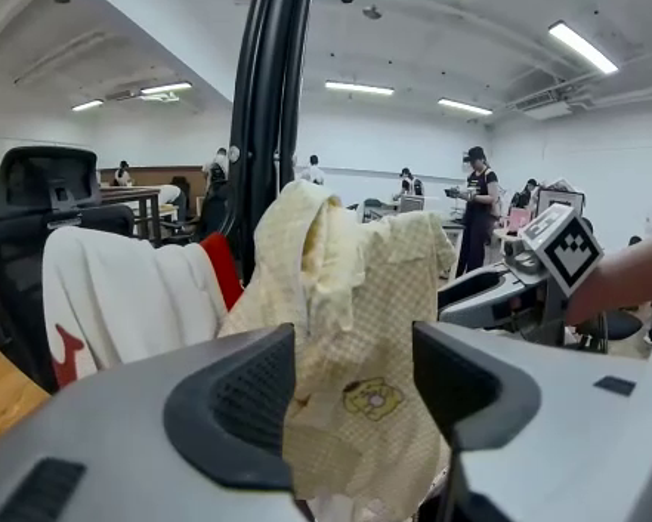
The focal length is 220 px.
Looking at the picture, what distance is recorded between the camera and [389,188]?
5.027 m

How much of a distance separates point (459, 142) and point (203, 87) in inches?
217.56

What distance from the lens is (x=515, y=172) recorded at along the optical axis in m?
3.692

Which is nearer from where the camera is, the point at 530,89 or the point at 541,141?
the point at 530,89

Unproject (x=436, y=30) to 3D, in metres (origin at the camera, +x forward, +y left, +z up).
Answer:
(1.830, -1.476, 3.159)

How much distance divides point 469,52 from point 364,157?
307.1 centimetres

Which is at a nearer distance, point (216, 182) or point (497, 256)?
point (216, 182)

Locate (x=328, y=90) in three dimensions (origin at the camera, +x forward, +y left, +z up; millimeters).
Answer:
(3944, 22, 3638)

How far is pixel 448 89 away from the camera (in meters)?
3.306

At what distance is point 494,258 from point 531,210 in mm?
2131

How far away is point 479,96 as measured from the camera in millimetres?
3254

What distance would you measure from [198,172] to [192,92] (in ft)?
6.120

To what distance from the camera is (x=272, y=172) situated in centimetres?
15.9

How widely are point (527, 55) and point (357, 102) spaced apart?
11.678ft

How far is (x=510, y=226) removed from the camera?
69.83 inches

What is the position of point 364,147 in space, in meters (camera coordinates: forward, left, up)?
(4.645, -0.859, 2.627)

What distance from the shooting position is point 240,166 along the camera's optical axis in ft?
0.478

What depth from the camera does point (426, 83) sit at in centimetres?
329.2

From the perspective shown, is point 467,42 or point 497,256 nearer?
point 467,42

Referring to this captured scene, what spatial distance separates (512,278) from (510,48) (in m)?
3.924

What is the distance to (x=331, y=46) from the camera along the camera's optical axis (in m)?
2.608

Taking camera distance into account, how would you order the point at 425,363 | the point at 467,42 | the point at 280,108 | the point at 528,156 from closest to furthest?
the point at 425,363, the point at 280,108, the point at 467,42, the point at 528,156

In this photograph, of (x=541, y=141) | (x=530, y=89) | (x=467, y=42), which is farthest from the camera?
(x=541, y=141)
